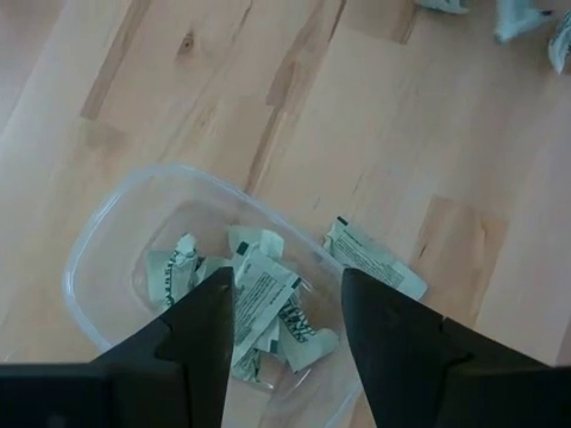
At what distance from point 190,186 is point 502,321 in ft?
0.614

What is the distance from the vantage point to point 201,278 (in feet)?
0.646

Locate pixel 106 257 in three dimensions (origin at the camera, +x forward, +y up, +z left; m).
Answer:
(0.220, -0.026, 0.107)

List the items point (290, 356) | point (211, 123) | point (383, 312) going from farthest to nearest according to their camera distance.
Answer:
point (211, 123), point (290, 356), point (383, 312)

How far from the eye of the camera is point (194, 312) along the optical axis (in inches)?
2.96

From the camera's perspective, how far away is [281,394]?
0.686ft

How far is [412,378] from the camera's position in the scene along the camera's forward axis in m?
0.070

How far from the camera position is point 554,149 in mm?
225

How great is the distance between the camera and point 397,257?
218 mm

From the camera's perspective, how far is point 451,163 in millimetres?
225

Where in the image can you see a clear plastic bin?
[96,238]

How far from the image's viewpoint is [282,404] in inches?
8.20

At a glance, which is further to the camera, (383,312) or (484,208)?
(484,208)

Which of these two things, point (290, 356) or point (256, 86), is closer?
point (290, 356)

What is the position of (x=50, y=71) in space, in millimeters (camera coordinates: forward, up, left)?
(237, 92, 152)

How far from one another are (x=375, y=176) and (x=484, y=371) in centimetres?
17.5

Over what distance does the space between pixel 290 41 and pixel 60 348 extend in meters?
0.230

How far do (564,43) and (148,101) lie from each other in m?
0.241
